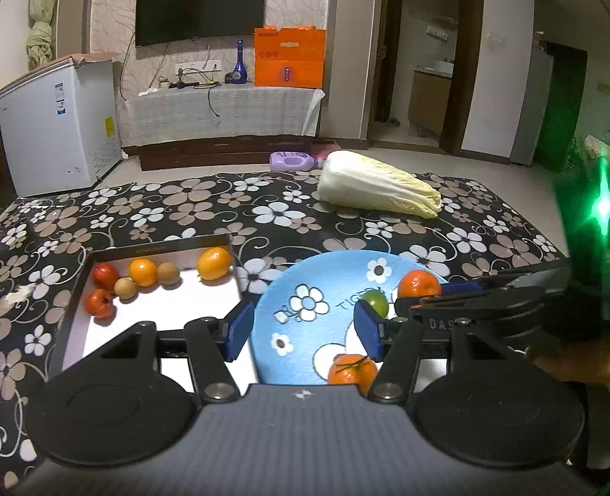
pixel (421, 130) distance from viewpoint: 308 centimeters.
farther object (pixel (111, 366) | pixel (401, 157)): Pixel (401, 157).
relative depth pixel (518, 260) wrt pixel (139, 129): -112 centimeters.
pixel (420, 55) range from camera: 275 centimeters.
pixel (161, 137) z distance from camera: 156 centimeters.
